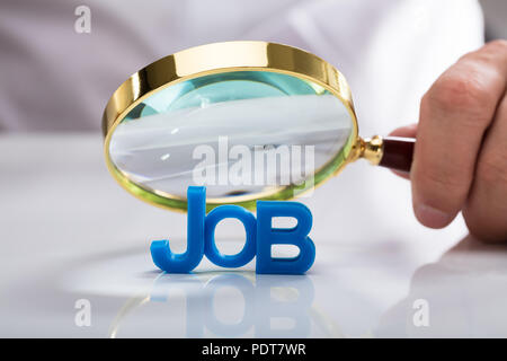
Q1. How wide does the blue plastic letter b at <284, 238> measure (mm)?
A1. Approx. 15 mm.

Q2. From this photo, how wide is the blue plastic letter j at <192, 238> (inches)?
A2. Approx. 0.6 in.

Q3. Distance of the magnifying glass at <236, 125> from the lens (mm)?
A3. Approx. 332 mm.

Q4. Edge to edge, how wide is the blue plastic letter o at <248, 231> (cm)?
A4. Approx. 1.6 cm.

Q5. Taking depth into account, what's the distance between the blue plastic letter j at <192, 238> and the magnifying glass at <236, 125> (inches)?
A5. Approx. 2.0 in.

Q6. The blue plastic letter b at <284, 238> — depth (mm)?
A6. Approx. 302 mm.

